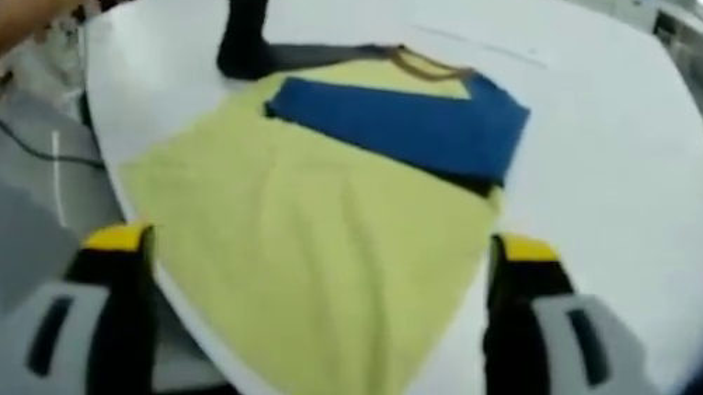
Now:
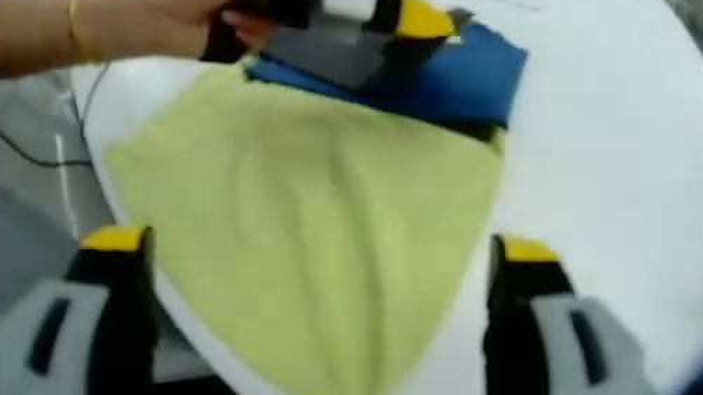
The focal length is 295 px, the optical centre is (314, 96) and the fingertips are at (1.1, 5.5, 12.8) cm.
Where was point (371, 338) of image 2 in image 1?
[375, 355]
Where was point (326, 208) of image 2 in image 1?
[333, 242]
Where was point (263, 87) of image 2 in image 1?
[280, 124]
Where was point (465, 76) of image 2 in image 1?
[468, 131]
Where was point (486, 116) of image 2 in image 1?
[484, 175]
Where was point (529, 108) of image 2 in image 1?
[524, 166]
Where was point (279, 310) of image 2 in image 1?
[290, 327]
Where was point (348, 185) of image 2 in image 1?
[355, 224]
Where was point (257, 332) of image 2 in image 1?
[268, 345]
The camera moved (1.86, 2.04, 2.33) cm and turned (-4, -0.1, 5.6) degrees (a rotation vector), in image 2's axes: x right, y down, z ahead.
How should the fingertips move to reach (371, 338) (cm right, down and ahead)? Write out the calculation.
Same point in image 1: (375, 355)
Lens distortion: too large to triangulate
Estimated depth ~ 12.1 cm
Right of the camera ~ 3.2 cm
Down from the camera ~ 13.5 cm
From the fingertips = (right, down, depth) - fingertips = (3.2, 13.5, 12.1) - (1.1, 5.5, 12.8) = (2.1, 8.0, -0.7) cm
If I closed now, would that point be between the fingertips? no
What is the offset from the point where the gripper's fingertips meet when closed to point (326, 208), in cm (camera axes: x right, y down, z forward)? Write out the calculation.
Same point in image 1: (333, 242)
Lens distortion: too large to triangulate
Estimated depth ~ 19.7 cm
Right of the camera ~ 0.8 cm
Down from the camera ~ 7.8 cm
From the fingertips = (right, down, depth) - fingertips = (0.8, 7.8, 19.7) - (1.1, 5.5, 12.8) = (-0.3, 2.3, 6.9) cm
If I closed now, would that point be between the fingertips? no
